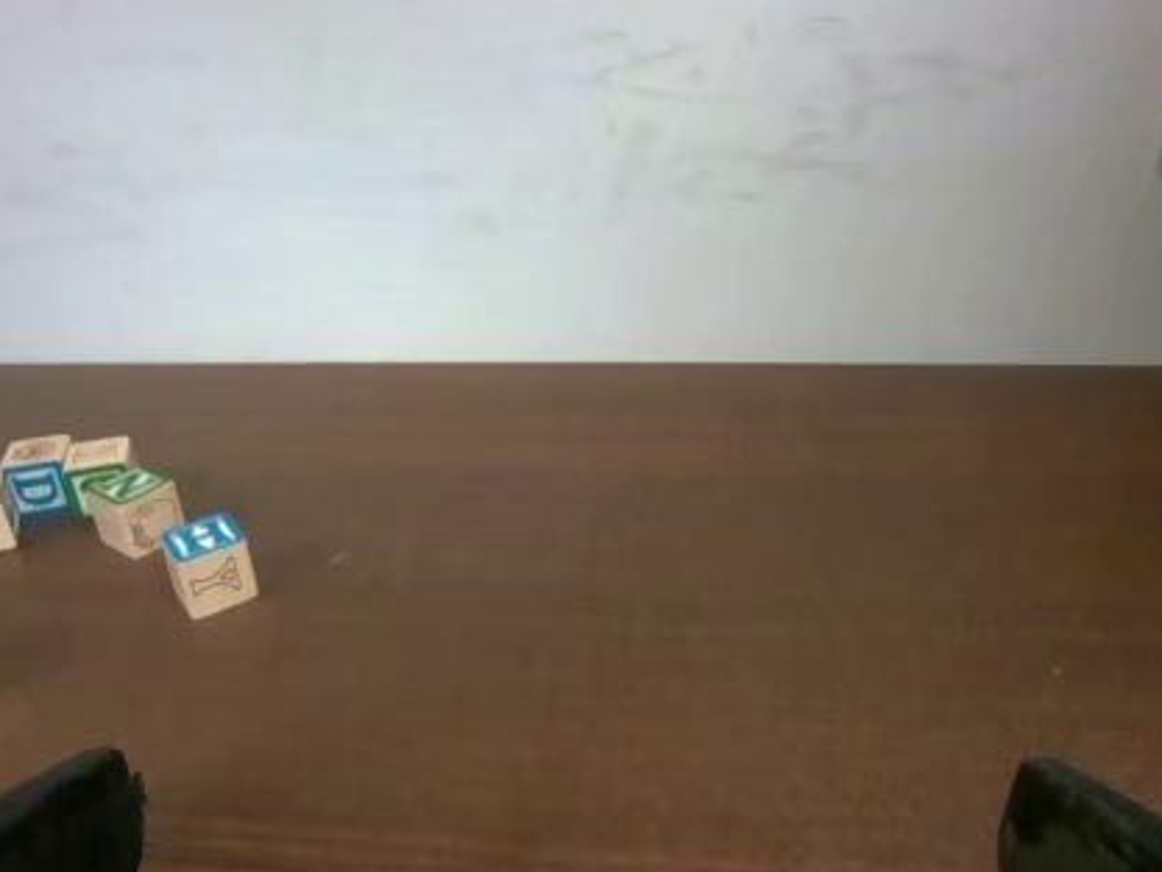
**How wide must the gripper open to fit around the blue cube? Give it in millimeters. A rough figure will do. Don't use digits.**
Thirty-four millimetres

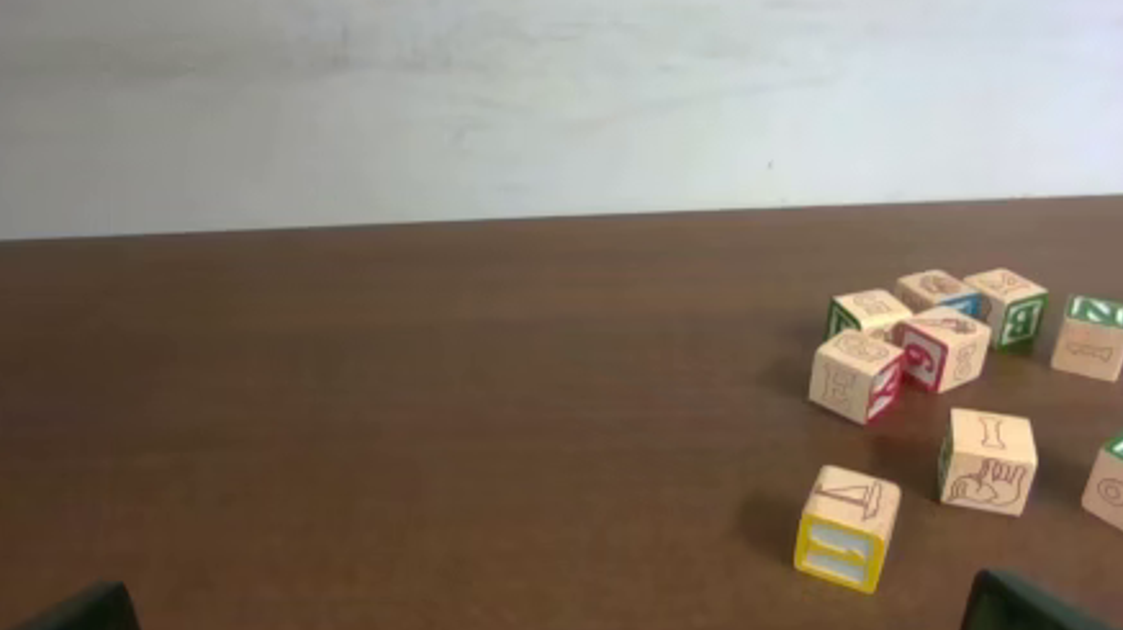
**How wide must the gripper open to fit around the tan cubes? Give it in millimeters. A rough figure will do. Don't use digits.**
Thirty-one millimetres

